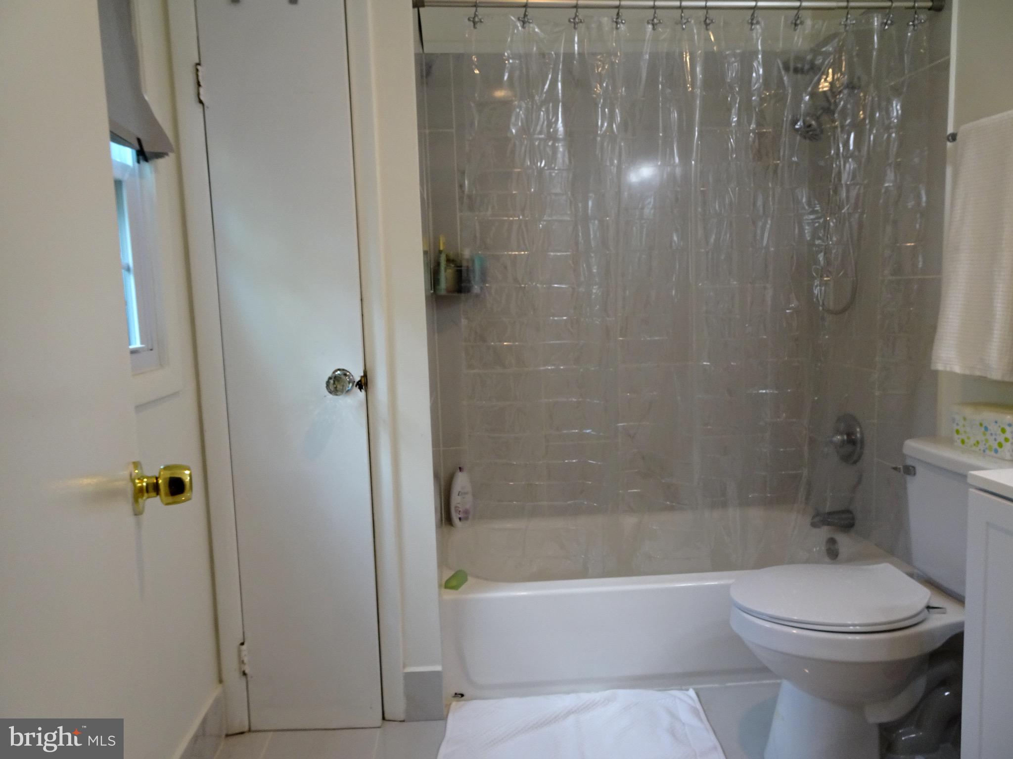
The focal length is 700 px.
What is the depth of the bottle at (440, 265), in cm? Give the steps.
Edges: (443, 237), (440, 295)
Actual size ~ 21.7 cm
Size in pixels = sqrt((443 - 440)**2 + (295 - 237)**2) = 58 px
Distance = focal length * actual size / size in pixels = 700 * 21.7 / 58 = 261.9 cm
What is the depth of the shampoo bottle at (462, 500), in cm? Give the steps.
Edges: (460, 467), (460, 526)
Actual size ~ 23.3 cm
Size in pixels = 526 - 467 = 59 px
Distance = focal length * actual size / size in pixels = 700 * 23.3 / 59 = 276.4 cm
